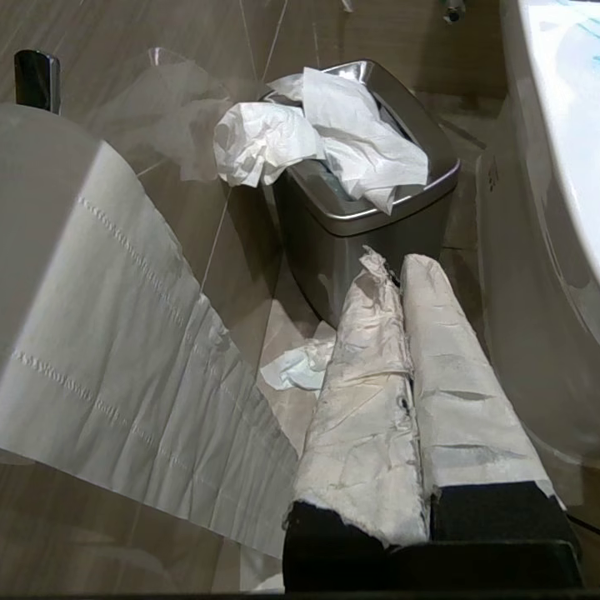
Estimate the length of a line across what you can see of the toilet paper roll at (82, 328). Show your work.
Physical size ≈ 10.1 cm
Edge pixels: (42, 464), (130, 167)
Size in pixels = √((130 - 42)² + (464 - 167)²) = 310 px
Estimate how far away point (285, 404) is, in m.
0.777
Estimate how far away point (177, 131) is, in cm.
44.3
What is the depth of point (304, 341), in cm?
82.2
